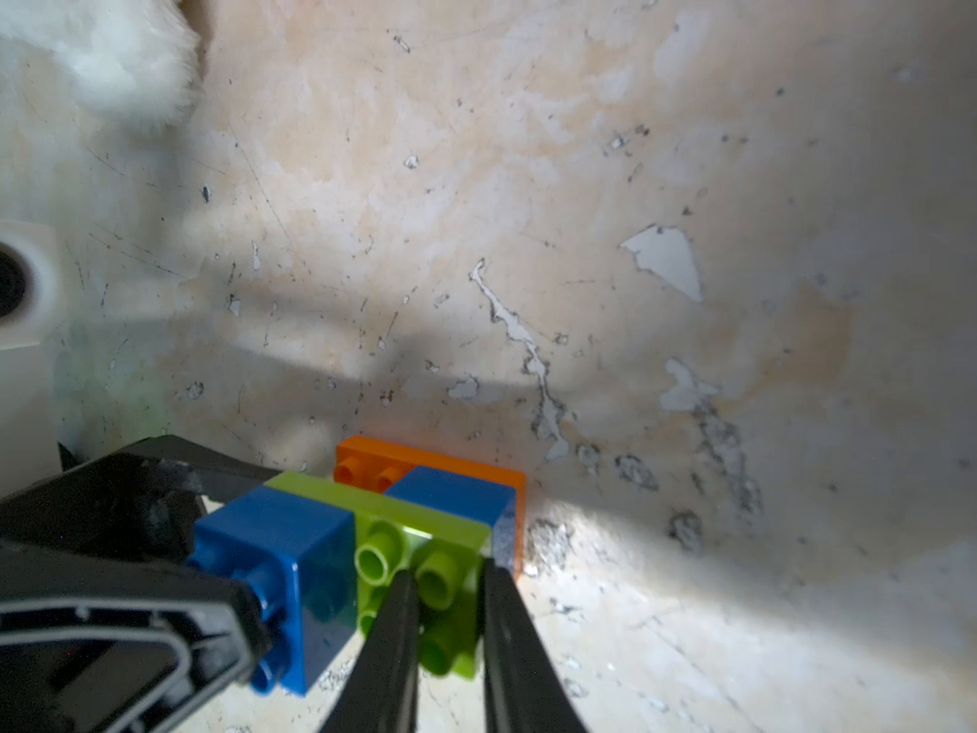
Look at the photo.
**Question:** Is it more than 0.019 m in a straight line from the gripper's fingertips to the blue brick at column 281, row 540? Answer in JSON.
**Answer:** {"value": true}

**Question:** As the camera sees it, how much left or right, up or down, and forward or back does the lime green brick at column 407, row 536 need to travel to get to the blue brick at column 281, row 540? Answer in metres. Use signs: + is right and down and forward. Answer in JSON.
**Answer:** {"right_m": -0.028, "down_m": 0.001, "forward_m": 0.001}

